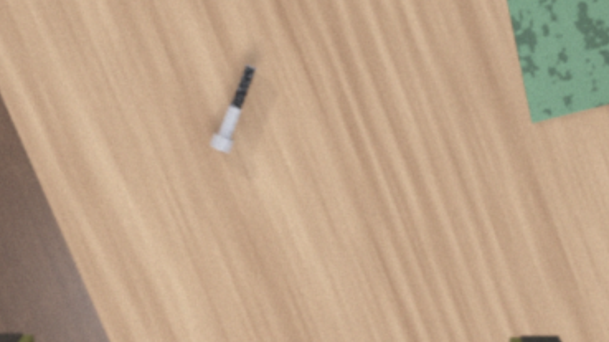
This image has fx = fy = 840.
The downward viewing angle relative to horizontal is 79 degrees.
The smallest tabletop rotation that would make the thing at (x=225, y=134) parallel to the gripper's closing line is 68 degrees.
